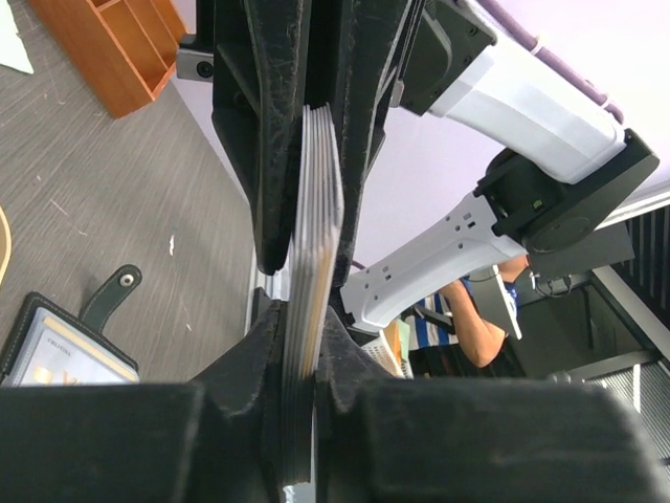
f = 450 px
In this picture, how far from the camera is pixel column 90, row 73?
41.7 cm
The cards located at column 320, row 179 is how far from the camera?
9.3 cm
Is pixel column 81, row 201 nearer than 20 cm to the camera or not?
no
Which one's nearer, pixel column 305, row 82 or pixel column 489, row 244?
pixel column 305, row 82
How distant is the cards located at column 320, row 179 from pixel column 305, row 82?
2.6 cm
For this image, determine the depth of pixel column 158, row 131.
53.7 cm
